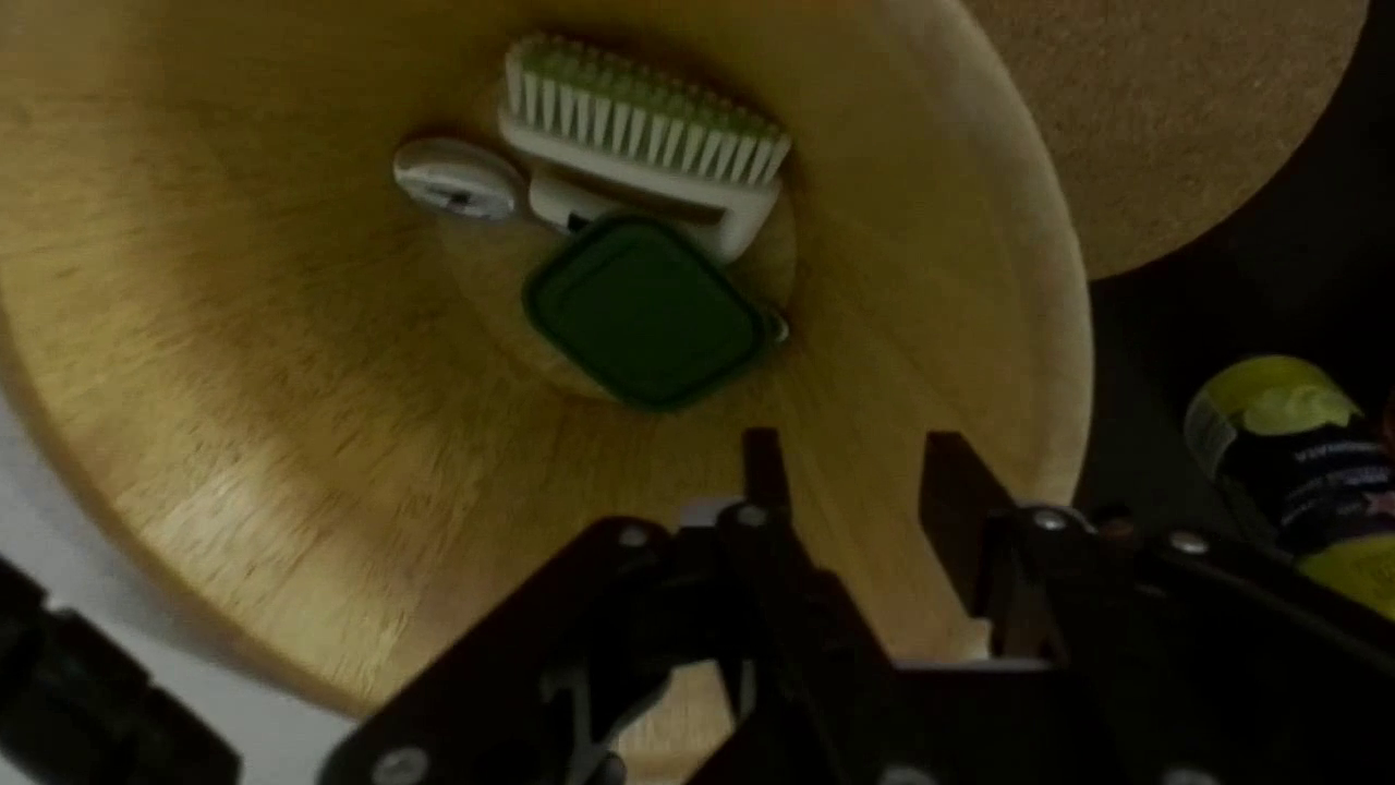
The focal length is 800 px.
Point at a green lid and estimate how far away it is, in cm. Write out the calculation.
Pixel: (650, 312)
Endpoints: (566, 243), (724, 384)
Size in pixels = sqrt((724 - 566)**2 + (384 - 243)**2) = 212 px
Real size ~ 8.9 cm
Depth = focal length * real size / size in pixels = 800 * 8.9 / 212 = 33.6 cm
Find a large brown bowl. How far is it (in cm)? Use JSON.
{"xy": [326, 522], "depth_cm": 31.2}
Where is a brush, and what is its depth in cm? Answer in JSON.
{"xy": [650, 125], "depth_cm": 28.3}
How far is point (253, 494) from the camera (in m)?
0.30
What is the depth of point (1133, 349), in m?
0.34
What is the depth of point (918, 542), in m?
0.25
